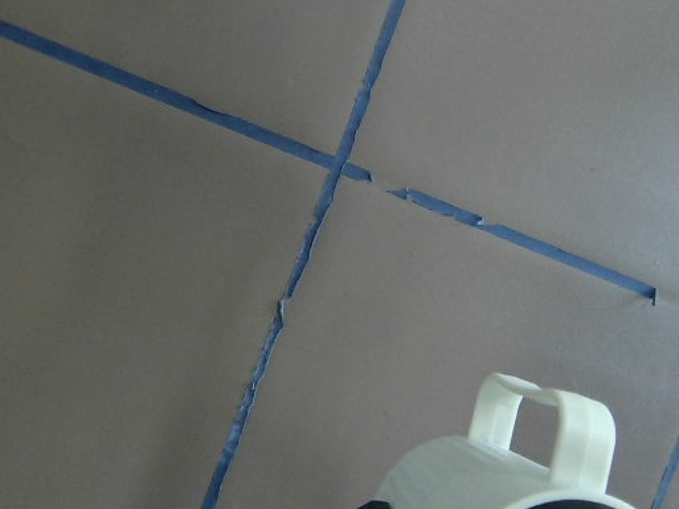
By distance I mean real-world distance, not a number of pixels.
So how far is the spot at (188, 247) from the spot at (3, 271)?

about 0.117 m

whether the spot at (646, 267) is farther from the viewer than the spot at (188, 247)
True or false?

true

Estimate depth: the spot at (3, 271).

about 0.391 m

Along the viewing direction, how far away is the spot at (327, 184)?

about 0.443 m

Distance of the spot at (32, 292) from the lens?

about 0.397 m

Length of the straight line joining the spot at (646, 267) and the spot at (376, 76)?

about 0.287 m

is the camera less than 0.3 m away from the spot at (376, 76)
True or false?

false

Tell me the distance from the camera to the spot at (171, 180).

about 0.412 m

